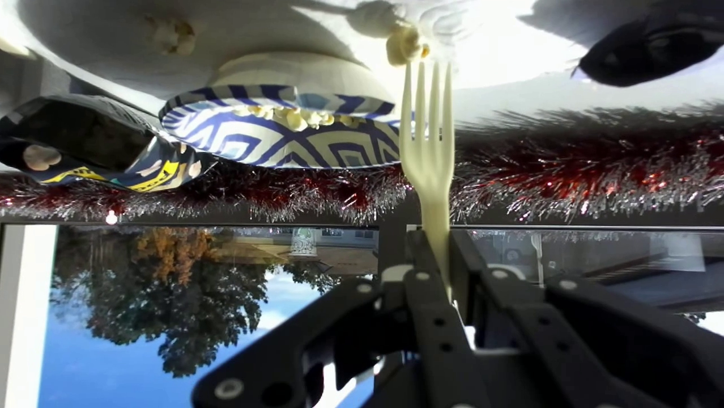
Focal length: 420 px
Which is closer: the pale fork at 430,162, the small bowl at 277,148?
pale fork

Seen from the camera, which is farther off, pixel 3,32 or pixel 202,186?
pixel 202,186

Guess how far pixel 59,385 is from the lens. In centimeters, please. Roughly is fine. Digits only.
148

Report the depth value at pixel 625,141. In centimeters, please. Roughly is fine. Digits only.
32

